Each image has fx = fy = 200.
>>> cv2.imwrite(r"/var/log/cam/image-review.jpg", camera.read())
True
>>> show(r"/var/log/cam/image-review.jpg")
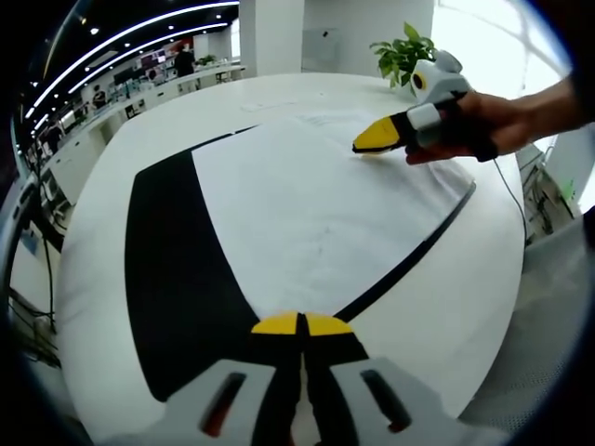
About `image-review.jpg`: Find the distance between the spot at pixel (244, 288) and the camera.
About 13.3 cm

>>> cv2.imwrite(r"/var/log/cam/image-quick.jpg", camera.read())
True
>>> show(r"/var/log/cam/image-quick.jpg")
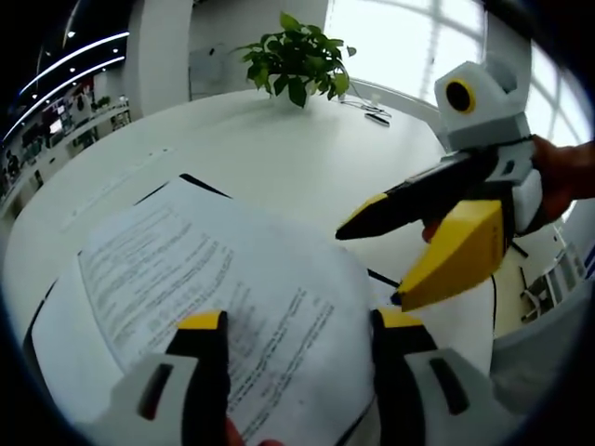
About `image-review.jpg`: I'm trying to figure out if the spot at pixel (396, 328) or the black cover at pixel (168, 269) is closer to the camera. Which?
The spot at pixel (396, 328)

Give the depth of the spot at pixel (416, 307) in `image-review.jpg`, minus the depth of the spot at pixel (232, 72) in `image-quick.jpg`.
-190.7 cm

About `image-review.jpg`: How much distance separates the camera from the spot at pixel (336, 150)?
About 24.6 cm

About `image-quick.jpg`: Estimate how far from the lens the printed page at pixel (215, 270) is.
About 14.0 cm

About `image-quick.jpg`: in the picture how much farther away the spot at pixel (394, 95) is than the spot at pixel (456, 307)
About 141.9 cm

